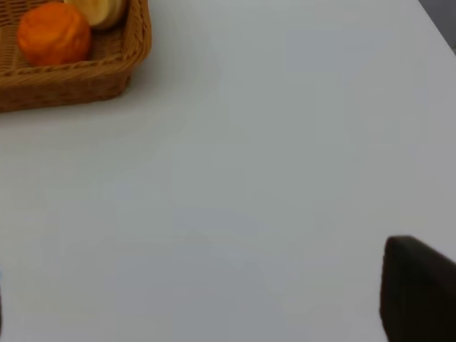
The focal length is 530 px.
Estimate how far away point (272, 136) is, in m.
0.497
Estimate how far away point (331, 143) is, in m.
0.485
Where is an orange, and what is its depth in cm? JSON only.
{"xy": [53, 32], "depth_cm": 52.8}
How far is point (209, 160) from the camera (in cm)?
48.2
